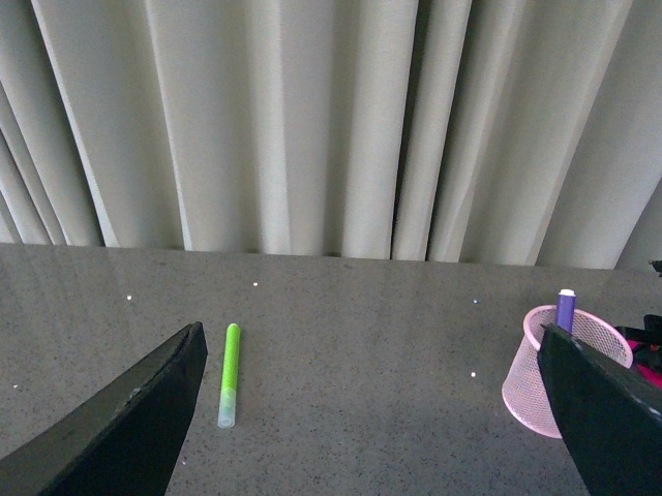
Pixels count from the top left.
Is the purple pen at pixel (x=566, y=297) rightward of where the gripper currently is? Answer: yes
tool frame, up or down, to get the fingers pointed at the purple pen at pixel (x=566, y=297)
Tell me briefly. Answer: Move down.
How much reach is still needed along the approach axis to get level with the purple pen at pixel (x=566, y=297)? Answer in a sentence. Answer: To be level with the purple pen at pixel (x=566, y=297), the gripper must still advance 9.6 inches.
